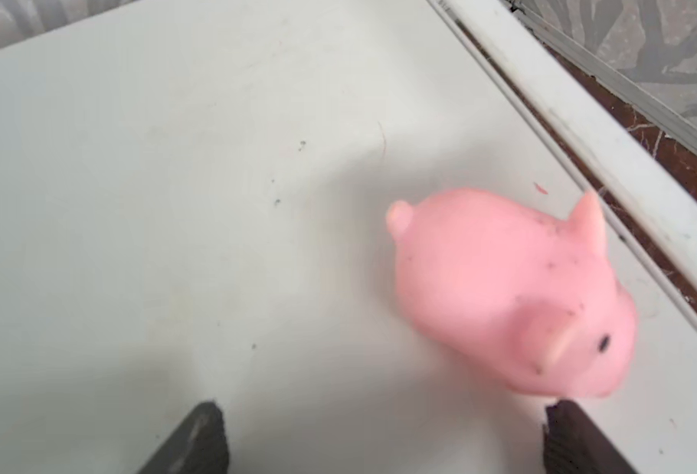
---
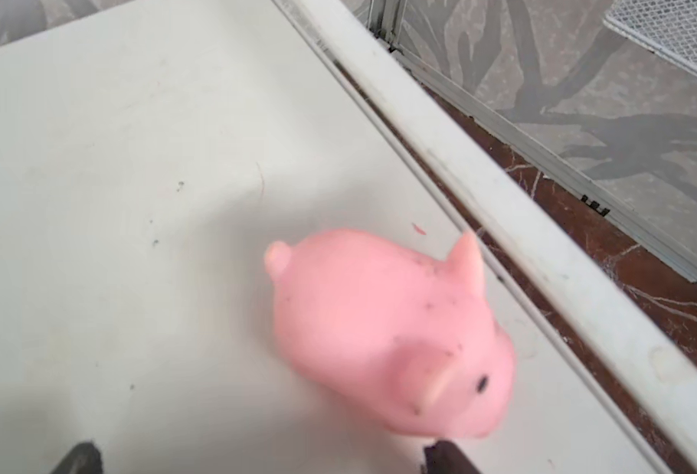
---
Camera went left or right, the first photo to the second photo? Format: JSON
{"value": "right"}
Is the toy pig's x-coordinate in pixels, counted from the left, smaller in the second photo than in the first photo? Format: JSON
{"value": "yes"}
